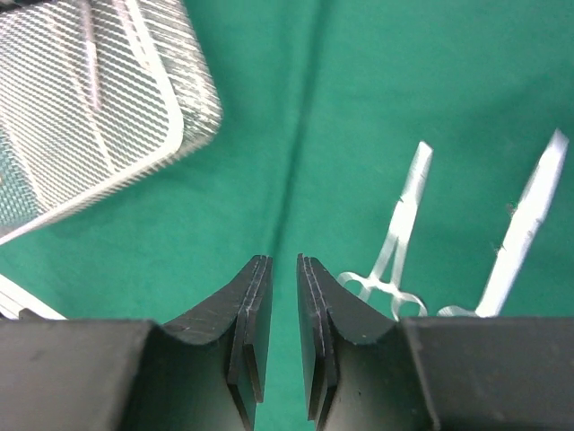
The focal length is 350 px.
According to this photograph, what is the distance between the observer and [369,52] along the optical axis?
9.39 inches

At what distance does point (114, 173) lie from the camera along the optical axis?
1.253ft

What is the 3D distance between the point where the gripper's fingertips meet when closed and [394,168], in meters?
0.139

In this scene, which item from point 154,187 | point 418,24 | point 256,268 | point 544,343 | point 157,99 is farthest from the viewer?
point 154,187

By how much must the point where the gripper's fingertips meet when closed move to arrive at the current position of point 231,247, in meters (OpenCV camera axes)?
(-0.047, 0.012, 0.185)

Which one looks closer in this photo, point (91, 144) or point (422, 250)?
point (422, 250)

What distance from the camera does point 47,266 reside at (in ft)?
1.627

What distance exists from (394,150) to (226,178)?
0.147m

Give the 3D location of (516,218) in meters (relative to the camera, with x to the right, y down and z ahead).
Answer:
(0.148, 0.003, 0.224)

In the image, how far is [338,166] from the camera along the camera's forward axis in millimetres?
268

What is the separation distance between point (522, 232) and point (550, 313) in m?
0.058

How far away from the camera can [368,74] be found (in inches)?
9.55

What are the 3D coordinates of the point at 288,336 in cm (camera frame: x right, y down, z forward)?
(0.3, 11.4, 33.0)

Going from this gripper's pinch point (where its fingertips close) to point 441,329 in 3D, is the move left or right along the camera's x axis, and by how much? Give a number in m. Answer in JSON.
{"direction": "right", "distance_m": 0.017}

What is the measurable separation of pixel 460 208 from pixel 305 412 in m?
0.246

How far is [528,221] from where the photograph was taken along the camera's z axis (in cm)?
22.0

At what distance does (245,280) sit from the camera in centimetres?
10.9

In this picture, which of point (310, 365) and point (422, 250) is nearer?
point (310, 365)

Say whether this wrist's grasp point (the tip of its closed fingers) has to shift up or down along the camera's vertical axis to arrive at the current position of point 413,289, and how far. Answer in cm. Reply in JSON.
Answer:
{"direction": "down", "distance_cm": 3.8}

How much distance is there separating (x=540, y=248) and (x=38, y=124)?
1.701 ft

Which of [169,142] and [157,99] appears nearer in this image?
[169,142]

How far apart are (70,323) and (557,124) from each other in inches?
9.98

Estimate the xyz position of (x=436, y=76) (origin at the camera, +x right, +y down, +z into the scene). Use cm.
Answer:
(9.7, -8.8, 22.4)

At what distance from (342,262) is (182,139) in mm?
156

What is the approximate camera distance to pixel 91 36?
347mm

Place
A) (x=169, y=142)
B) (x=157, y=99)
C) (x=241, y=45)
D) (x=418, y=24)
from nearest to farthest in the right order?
(x=418, y=24), (x=169, y=142), (x=241, y=45), (x=157, y=99)

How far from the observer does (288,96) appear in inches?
10.70
